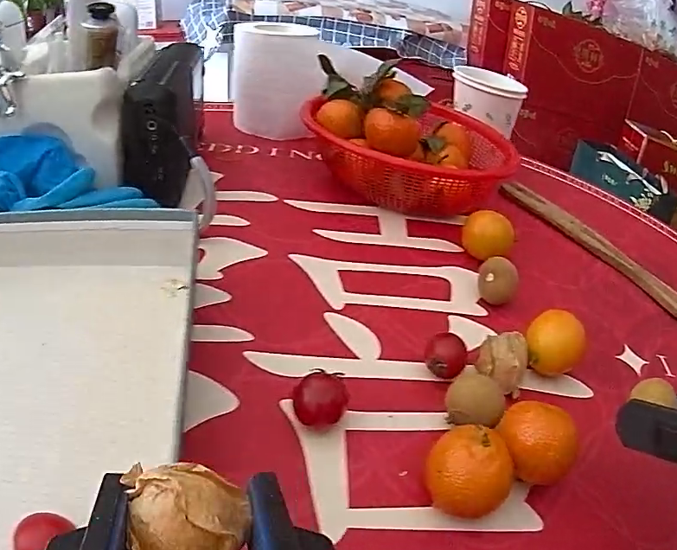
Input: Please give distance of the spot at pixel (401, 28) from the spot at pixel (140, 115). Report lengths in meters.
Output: 1.418
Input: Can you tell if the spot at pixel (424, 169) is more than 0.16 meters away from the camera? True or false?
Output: true
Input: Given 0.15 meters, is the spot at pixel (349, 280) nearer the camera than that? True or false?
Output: false
